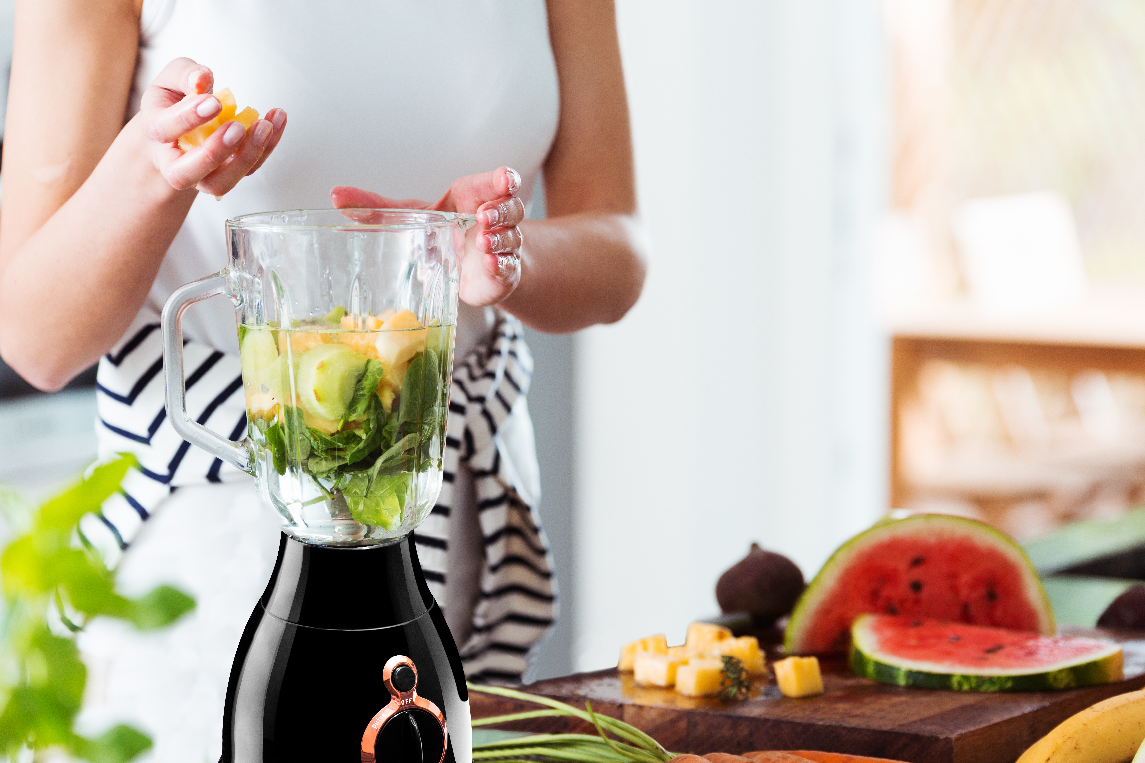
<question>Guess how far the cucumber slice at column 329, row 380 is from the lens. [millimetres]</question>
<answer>Around 875 mm.</answer>
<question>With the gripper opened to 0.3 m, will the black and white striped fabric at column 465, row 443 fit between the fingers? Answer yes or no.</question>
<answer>no</answer>
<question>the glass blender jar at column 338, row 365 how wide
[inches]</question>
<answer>7.1 in wide.</answer>
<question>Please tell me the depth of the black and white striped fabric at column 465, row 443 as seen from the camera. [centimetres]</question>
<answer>133.8 cm from the camera.</answer>
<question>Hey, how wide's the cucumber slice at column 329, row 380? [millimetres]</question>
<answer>roughly 40 mm</answer>
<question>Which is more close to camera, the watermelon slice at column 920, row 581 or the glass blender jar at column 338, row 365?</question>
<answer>That's the glass blender jar.</answer>
